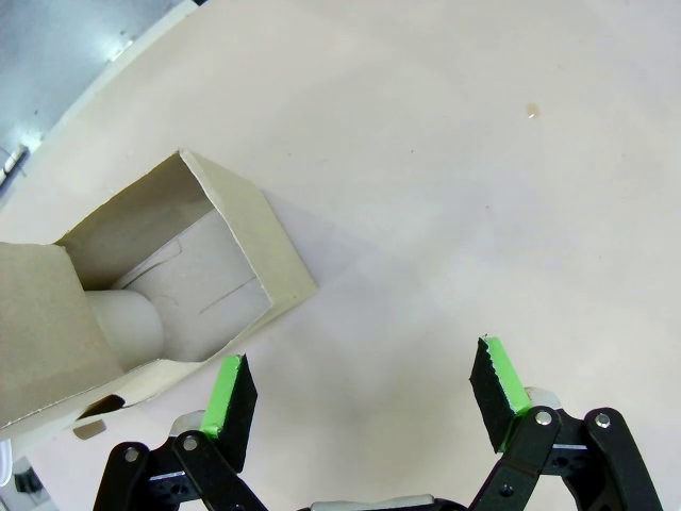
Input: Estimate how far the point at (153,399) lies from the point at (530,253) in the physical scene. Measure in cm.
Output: 29 cm
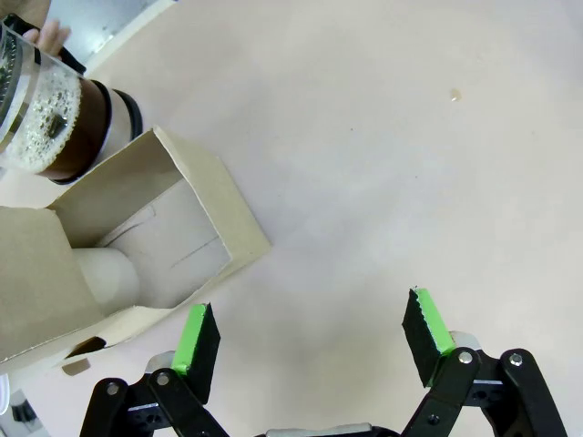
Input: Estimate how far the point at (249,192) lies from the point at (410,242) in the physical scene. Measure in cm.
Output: 13 cm
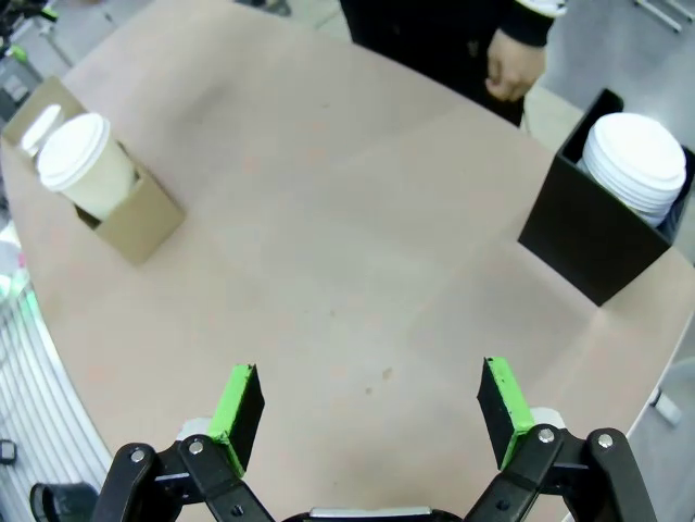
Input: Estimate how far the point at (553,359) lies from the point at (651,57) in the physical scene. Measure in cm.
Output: 237 cm
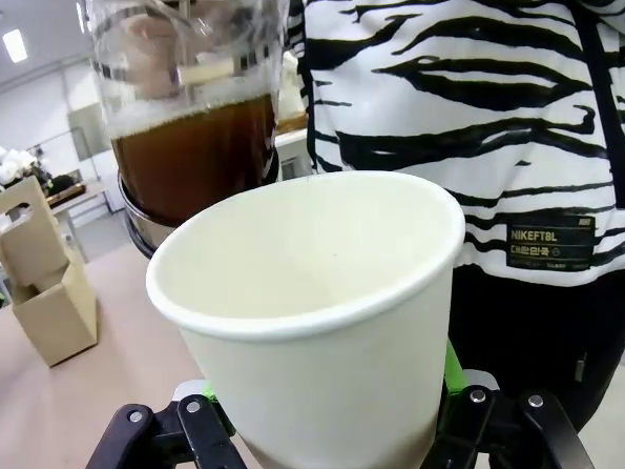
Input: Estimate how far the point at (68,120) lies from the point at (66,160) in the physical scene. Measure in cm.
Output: 65 cm
